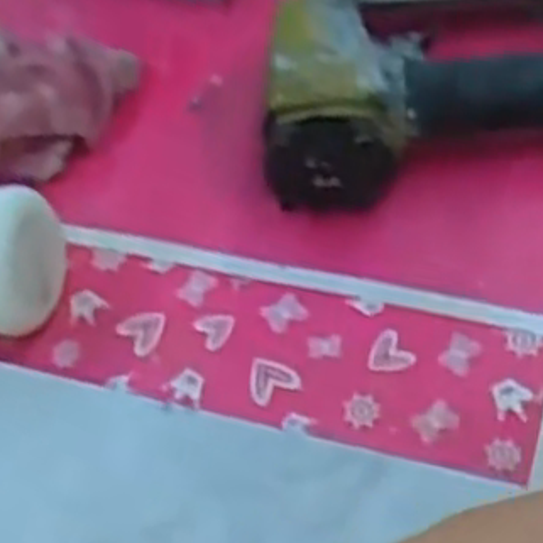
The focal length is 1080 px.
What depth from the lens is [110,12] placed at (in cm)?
63.3

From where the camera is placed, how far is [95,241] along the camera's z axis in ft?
1.725

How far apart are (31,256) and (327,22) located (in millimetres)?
178

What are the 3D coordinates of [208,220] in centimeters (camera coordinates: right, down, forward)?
(-3.0, -2.4, 52.3)

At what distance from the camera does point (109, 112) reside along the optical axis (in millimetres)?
575

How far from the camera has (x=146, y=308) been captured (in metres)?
0.500

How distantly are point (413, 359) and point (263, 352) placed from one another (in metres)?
0.067

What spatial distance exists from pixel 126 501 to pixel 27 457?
45 mm

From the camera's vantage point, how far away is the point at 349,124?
1.565ft

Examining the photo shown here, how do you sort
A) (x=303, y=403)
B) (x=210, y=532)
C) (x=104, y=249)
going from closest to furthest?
(x=210, y=532), (x=303, y=403), (x=104, y=249)

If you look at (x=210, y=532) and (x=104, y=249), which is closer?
(x=210, y=532)

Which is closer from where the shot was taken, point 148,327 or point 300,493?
point 300,493

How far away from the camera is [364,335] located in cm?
48.0

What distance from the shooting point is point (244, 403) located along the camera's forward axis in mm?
466

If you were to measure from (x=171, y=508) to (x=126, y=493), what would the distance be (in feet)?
0.062

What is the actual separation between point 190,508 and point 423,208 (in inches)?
7.01

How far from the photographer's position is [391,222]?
0.499 meters

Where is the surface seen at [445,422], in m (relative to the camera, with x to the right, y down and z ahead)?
(0.072, 0.062, 0.445)

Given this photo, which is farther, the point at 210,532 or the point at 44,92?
the point at 44,92

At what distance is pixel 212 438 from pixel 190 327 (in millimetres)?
71

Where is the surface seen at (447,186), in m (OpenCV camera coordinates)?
(0.082, -0.039, 0.503)

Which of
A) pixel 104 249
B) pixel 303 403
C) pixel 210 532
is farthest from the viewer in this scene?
pixel 104 249

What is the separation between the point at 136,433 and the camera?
1.435ft
